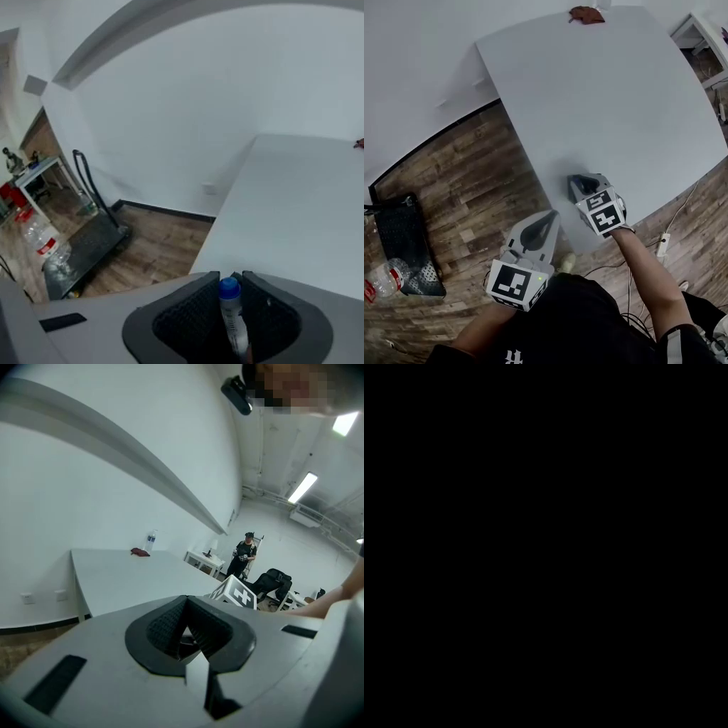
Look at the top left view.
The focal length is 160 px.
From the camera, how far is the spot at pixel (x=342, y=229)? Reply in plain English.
Along the camera's viewing axis, the spot at pixel (x=342, y=229) is 16.2cm out.
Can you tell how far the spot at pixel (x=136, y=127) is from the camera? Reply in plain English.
The distance between the lens and the spot at pixel (x=136, y=127) is 94.3cm.
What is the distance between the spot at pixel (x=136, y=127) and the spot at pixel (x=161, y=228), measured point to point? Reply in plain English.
The vector from the spot at pixel (x=136, y=127) to the spot at pixel (x=161, y=228) has a length of 69.7cm.
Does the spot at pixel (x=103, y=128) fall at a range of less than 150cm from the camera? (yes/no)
yes
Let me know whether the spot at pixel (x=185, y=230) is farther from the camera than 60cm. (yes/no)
yes
